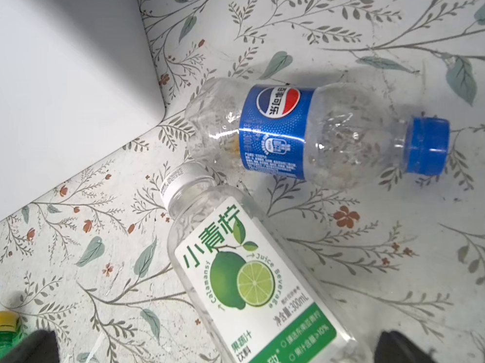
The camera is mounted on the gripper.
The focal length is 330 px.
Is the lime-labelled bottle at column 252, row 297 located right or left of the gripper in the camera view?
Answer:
right
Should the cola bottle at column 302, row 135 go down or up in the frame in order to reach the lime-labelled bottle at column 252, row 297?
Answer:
down
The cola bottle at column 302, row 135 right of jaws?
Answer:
yes
